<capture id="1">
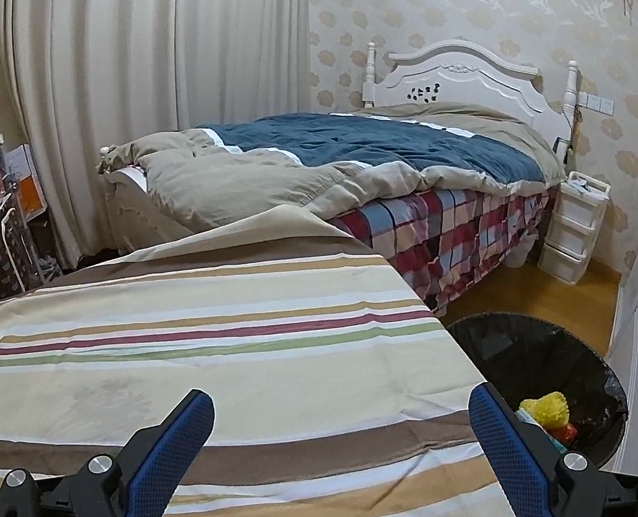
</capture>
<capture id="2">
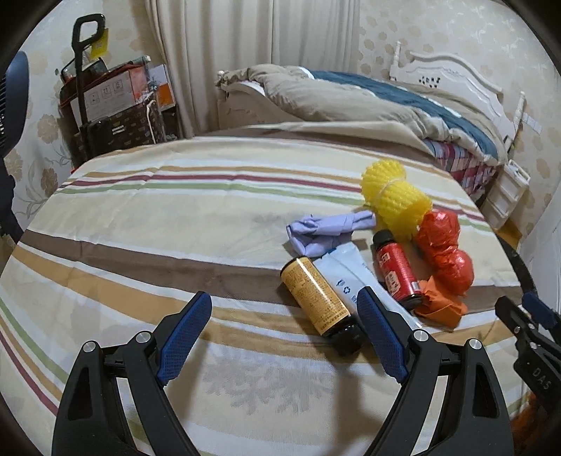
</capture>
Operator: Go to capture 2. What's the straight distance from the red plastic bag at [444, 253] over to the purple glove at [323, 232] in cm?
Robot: 10.4cm.
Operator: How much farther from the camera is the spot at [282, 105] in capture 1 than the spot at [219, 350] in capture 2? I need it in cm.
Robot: 222.2cm.
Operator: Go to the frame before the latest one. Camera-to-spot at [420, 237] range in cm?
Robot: 75.1cm.
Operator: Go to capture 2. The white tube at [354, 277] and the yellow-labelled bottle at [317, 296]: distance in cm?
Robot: 3.4cm.
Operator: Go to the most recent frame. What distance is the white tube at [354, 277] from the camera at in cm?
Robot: 14.0cm.
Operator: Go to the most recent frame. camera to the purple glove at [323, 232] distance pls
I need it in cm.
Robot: 16.5cm.
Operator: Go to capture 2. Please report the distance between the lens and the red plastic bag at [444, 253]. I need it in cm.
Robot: 13.8cm.
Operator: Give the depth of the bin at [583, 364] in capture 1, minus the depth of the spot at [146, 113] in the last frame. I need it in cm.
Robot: -36.5cm.
